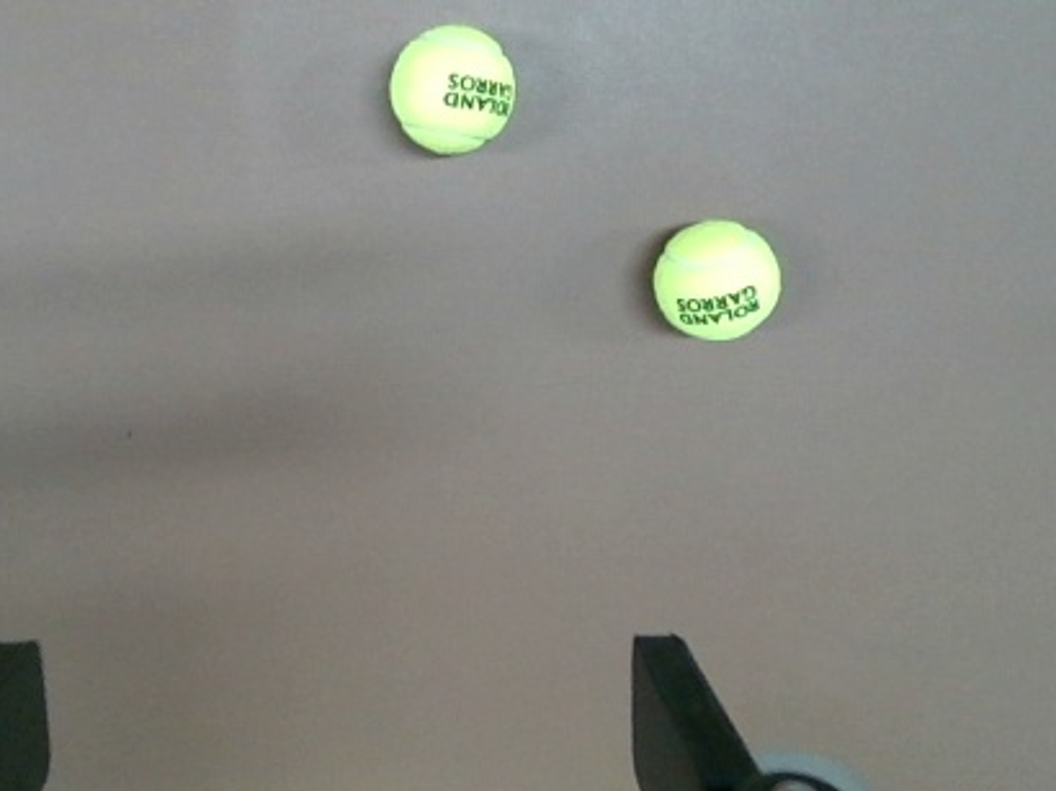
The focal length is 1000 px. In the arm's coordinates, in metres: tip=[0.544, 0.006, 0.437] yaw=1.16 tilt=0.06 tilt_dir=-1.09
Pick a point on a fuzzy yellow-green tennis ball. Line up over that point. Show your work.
Fuzzy yellow-green tennis ball: at (454, 76)
Spot straight below the gripper: (407, 272)
Offset right in the picture ≈ 0.027 m
Offset up in the picture ≈ 0.111 m
Picture right, in the arm's axes = (cos(yaw), sin(yaw)) = (cos(1.16), sin(1.16)) = (0.399, 0.917)
Picture up, in the arm's axes = (-sin(yaw), cos(yaw)) = (-0.917, 0.399)
Move = offset right × picture right + offset up × picture up = 0.027 × (0.399, 0.917) + 0.111 × (-0.917, 0.399) = (-0.091, 0.069) m
Goal = tip + move = (0.544, 0.006) + (-0.091, 0.069) = (0.453, 0.075) m
Length of the move = √((-0.091)² + 0.069²) = 0.114 m
Lined up already (within 0.02 m)? 0.114 ≥ 0.02, so no
